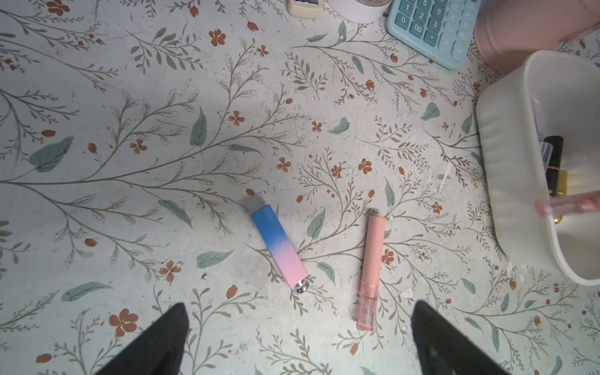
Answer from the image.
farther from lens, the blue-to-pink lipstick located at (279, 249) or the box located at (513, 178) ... The box.
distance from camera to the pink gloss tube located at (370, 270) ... 229mm.
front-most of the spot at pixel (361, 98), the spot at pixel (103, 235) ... The spot at pixel (103, 235).
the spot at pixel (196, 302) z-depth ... 191mm.
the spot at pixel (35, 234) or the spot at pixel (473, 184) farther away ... The spot at pixel (473, 184).
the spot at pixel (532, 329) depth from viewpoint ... 291mm.
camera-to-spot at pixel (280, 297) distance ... 211mm.
